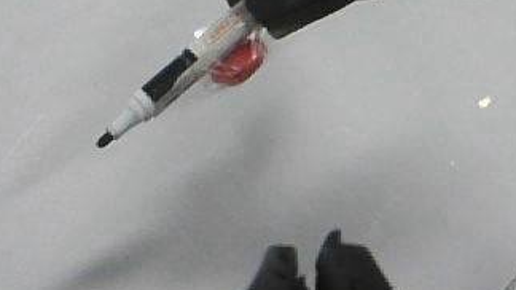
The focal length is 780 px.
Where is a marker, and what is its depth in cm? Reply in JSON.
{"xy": [212, 43], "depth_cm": 34.8}
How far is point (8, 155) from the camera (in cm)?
39.4
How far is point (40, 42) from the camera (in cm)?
41.6
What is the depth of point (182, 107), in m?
0.462
